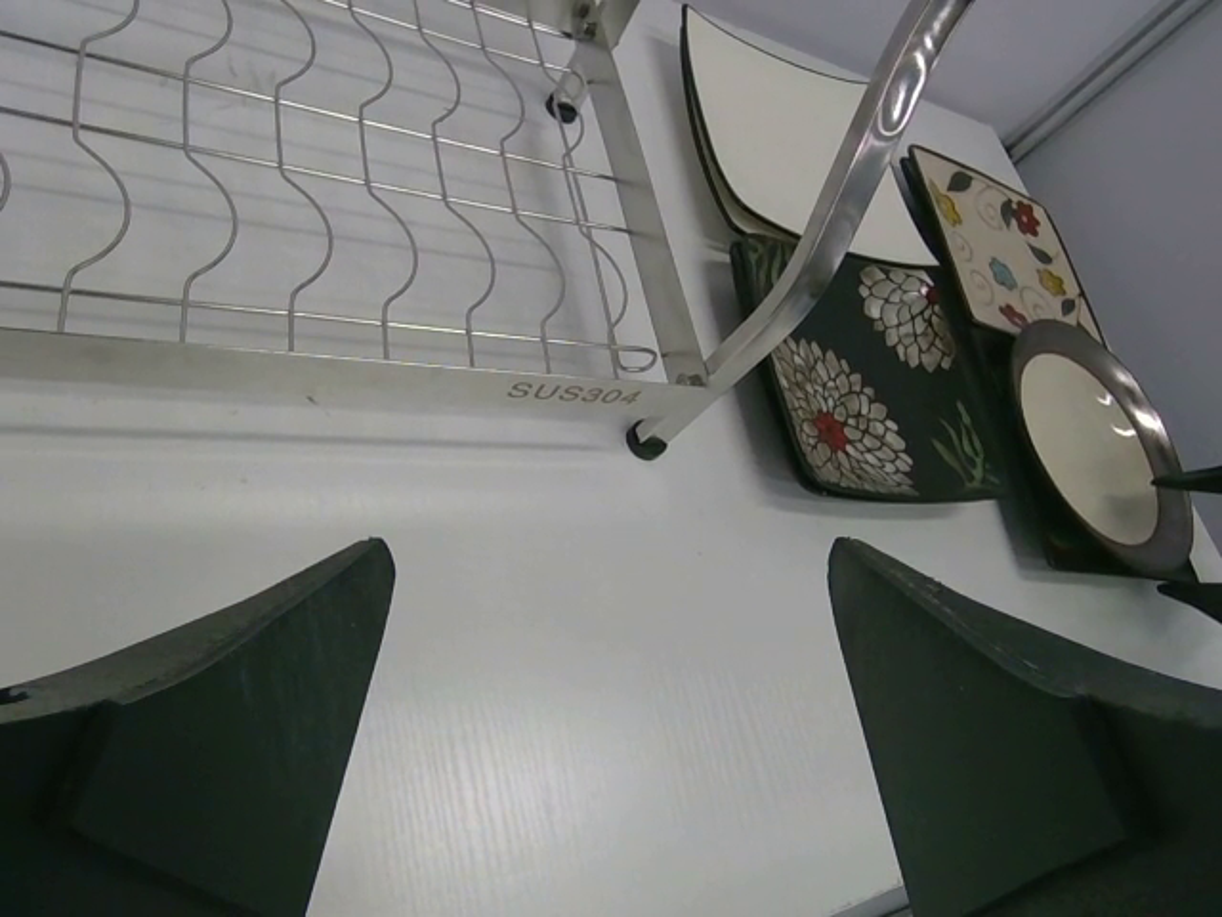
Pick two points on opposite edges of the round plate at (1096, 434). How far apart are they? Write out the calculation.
Real size ≈ 22.1 cm
Edges: (1026, 330), (1181, 563)
Size in the image = sqrt((1181 - 1026)^2 + (563 - 330)^2) = 280 px
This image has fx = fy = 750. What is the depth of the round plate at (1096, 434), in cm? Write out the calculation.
Distance = focal length * real size / size in the image = 750 * 22.1 / 280 = 59.2 cm
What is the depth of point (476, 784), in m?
0.309
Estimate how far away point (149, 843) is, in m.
0.074
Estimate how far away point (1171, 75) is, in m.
0.804
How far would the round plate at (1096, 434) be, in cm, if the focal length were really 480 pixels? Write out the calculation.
Distance = focal length * real size / size in the image = 480 * 22.1 / 280 = 37.9 cm
